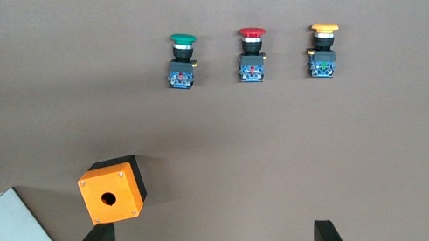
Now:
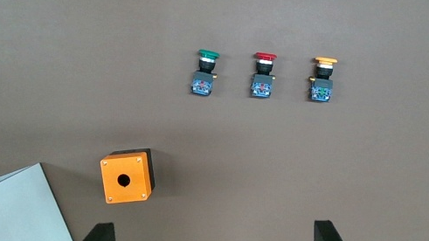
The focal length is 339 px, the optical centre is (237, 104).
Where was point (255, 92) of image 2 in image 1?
[245, 78]
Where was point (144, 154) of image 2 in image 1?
[127, 165]
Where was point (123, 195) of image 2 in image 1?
[111, 214]
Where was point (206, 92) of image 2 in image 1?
[187, 84]
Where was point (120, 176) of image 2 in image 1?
[103, 195]
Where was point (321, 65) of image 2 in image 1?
[319, 34]
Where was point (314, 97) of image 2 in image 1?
[315, 73]
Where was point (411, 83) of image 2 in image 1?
[427, 40]
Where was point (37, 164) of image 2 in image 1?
[9, 189]
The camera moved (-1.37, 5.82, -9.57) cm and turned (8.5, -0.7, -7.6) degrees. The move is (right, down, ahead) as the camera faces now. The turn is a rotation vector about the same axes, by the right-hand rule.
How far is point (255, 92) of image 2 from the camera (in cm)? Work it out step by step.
Match in image 1: (245, 78)
Lens distortion: small
With the camera's turn undone = (245, 78) rotated by (-8.5, 0.7, 7.6) degrees = (249, 130)
Disparity in y = 130 - 92 = 38 px
Pixels from centre = 130 - 104 = 26 px
Depth = (focal length * move down - pixels from centre * move ahead) / disparity = (339 * 5.82 - 26 * (-9.57)) / 38 = (1972.98 - (-248.82)) / 38 = 2221.8 / 38 = 58.5 cm
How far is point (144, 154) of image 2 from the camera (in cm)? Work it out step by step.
Match in image 1: (127, 165)
Lens distortion: small
With the camera's turn undone = (127, 165) rotated by (-8.5, 0.7, 7.6) degrees = (117, 203)
Disparity in y = 203 - 154 = 49 px
Pixels from centre = 203 - 104 = 99 px
Depth = (focal length * move down - pixels from centre * move ahead) / disparity = (339 * 5.82 - 99 * (-9.57)) / 49 = (1972.98 - (-947.43)) / 49 = 2920.41 / 49 = 59.6 cm
